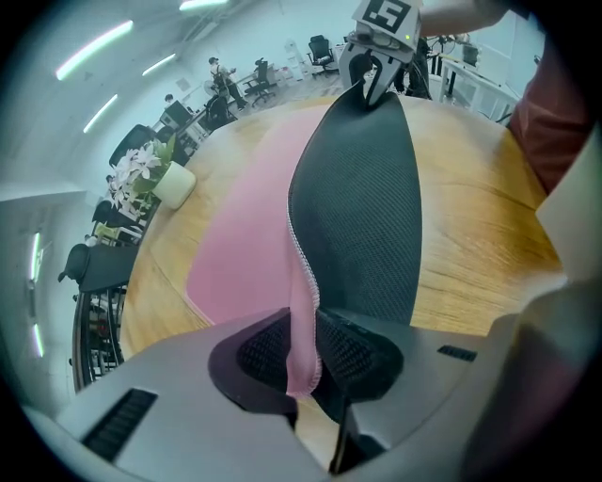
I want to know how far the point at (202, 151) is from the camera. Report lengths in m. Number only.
0.41
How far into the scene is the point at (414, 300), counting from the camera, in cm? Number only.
9
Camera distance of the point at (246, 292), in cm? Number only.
15
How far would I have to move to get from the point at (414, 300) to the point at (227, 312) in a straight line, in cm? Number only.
19
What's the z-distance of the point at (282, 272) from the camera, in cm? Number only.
14
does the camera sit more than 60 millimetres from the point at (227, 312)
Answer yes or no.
yes
